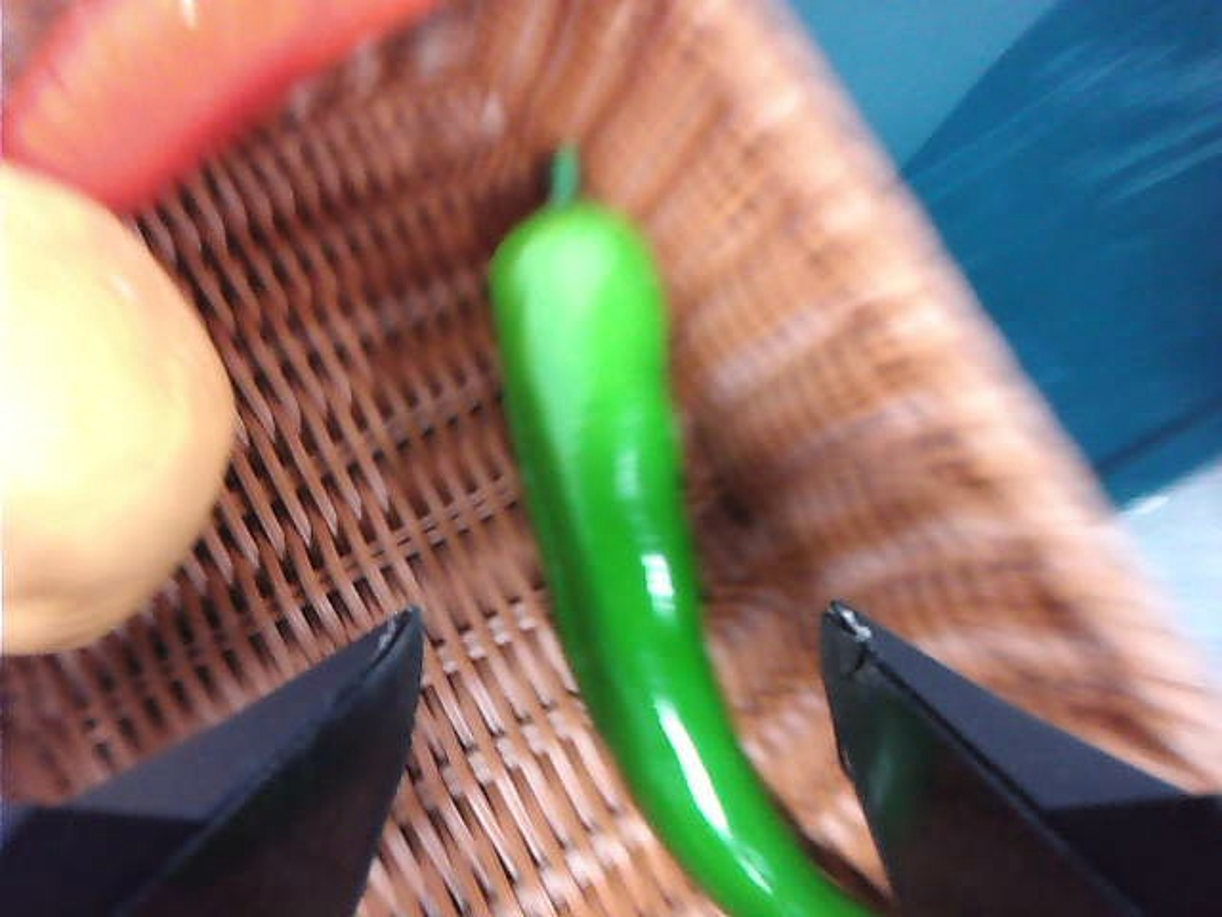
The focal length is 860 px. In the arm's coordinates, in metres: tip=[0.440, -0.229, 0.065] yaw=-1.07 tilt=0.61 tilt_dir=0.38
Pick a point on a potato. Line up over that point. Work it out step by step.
Potato: pixel (86, 421)
Spot straight below the gripper: (619, 638)
Gap right in the image ≈ -0.075 m
Gap up in the image ≈ 0.028 m
Image right, in the arm's axes = (cos(yaw), sin(yaw)) = (cos(-1.07), sin(-1.07)) = (0.480, -0.877)
Image up, in the arm's axes = (-sin(yaw), cos(yaw)) = (0.877, 0.480)
Move = gap right × image right + gap up × image up = -0.075 × (0.480, -0.877) + 0.028 × (0.877, 0.480) = (-0.011, 0.079) m
Goal = tip + move = (0.440, -0.229) + (-0.011, 0.079) = (0.429, -0.150) m
Distance to move = √((-0.011)² + 0.079²) = 0.080 m
Already lined up (within 0.02 m)? 0.080 ≥ 0.02, so no
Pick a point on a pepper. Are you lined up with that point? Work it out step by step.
Pepper: pixel (613, 553)
Spot straight below the gripper: (619, 638)
Gap right in the image ≈ -0.001 m
Gap up in the image ≈ 0.014 m
Image right, in the arm's axes = (cos(yaw), sin(yaw)) = (cos(-1.07), sin(-1.07)) = (0.480, -0.877)
Image up, in the arm's axes = (-sin(yaw), cos(yaw)) = (0.877, 0.480)
Move = gap right × image right + gap up × image up = -0.001 × (0.480, -0.877) + 0.014 × (0.877, 0.480) = (0.012, 0.008) m
Goal = tip + move = (0.440, -0.229) + (0.012, 0.008) = (0.452, -0.221) m
Distance to move = √(0.012² + 0.008²) = 0.014 m
Lined up (within 0.02 m)? 0.014 < 0.02, so yes
